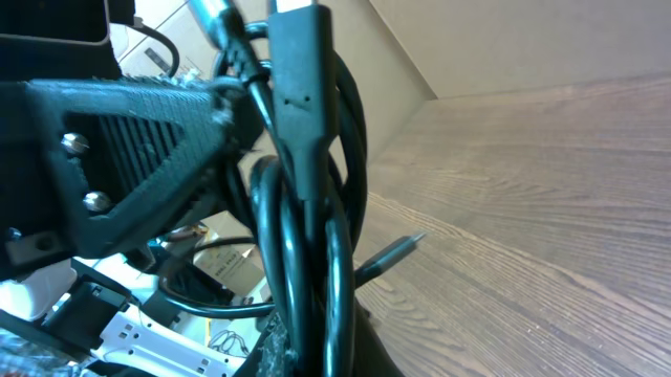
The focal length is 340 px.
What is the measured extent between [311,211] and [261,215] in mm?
11

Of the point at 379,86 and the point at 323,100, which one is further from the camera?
the point at 379,86

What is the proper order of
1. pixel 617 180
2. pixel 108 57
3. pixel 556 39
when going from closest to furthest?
pixel 108 57, pixel 617 180, pixel 556 39

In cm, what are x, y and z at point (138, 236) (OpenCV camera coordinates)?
(-6.6, 1.7, 11.6)

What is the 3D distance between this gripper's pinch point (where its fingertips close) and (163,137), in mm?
70

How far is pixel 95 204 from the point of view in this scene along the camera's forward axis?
11.2cm

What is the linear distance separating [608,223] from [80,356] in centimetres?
66.4

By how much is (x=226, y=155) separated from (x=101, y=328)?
42.9 cm

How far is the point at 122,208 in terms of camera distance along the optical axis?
0.110 meters

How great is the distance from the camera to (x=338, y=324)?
0.065m

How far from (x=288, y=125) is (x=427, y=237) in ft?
2.068

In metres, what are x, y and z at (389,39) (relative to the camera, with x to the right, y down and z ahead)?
(0.172, -0.449, 1.030)

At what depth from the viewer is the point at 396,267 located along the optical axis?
66.1 centimetres

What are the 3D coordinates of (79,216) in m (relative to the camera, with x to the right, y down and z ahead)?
(-0.088, 0.010, 0.117)

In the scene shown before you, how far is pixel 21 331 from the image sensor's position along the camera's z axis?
36.4cm

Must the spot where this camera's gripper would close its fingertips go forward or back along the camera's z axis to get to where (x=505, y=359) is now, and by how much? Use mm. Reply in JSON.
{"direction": "forward", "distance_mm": 317}

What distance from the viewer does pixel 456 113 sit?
91.5cm

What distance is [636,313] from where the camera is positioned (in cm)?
35.6

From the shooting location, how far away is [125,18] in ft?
0.508

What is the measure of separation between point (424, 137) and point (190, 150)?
35.90 inches

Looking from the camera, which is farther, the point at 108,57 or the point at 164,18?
the point at 164,18

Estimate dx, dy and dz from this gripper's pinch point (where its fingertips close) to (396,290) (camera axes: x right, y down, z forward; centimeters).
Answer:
(11.7, 15.4, 52.5)

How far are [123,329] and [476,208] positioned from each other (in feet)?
1.880

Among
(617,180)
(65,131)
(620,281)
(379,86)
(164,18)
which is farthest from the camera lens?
(379,86)

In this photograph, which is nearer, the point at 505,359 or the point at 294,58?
the point at 294,58

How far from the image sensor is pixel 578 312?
393mm

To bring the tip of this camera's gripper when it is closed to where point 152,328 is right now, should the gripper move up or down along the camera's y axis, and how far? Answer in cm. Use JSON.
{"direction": "down", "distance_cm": 14.2}
